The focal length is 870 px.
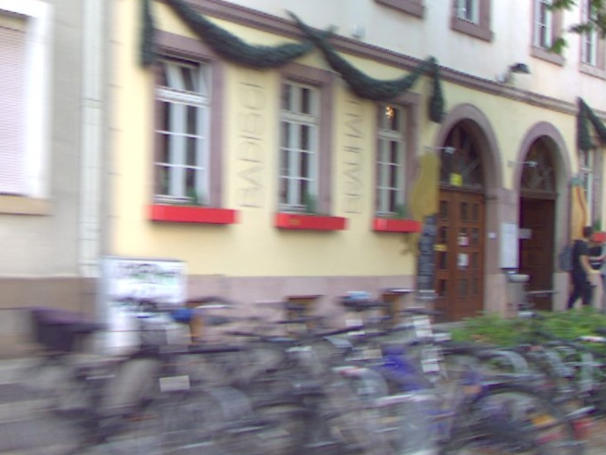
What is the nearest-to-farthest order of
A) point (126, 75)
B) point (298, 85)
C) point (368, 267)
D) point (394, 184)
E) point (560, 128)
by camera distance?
1. point (126, 75)
2. point (298, 85)
3. point (368, 267)
4. point (394, 184)
5. point (560, 128)

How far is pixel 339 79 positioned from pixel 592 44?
404 inches

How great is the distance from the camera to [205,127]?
11.7 m

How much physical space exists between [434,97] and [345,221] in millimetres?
3441

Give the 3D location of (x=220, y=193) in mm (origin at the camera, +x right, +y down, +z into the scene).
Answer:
(-1102, -432, 11671)

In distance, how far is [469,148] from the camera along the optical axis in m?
18.6

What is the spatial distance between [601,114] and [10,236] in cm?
1568

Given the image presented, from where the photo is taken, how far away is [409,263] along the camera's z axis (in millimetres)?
15354

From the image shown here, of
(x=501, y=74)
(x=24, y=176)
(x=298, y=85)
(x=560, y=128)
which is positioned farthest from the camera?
(x=560, y=128)

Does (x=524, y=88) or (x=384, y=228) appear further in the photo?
(x=524, y=88)

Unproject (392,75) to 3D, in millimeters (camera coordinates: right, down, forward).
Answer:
(1332, -2289, 14514)

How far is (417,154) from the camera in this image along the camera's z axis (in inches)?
614

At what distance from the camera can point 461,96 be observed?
1671cm

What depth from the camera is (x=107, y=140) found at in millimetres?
10054

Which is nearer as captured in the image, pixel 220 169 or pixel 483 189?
pixel 220 169

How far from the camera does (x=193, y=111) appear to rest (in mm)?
12098

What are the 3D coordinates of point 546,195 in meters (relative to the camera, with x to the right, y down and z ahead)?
(5.14, -0.65, 20.87)

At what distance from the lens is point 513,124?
18312mm

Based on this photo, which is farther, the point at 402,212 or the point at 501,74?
the point at 501,74

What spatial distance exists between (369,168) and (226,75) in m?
3.52

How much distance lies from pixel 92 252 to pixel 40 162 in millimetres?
1179

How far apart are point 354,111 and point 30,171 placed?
242 inches

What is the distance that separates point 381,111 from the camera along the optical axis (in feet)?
48.1
